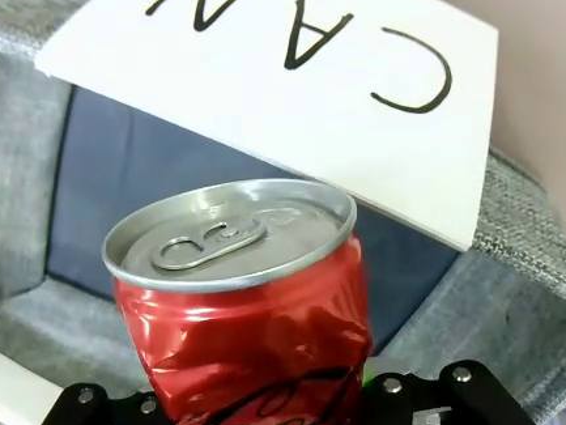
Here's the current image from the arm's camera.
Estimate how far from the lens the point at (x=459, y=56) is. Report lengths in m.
0.146 m
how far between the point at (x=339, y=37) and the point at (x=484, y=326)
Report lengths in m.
0.163 m
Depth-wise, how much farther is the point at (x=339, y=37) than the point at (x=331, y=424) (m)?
0.037 m
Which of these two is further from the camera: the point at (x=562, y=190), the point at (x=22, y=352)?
the point at (x=22, y=352)
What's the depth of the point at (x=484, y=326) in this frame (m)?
0.222 m
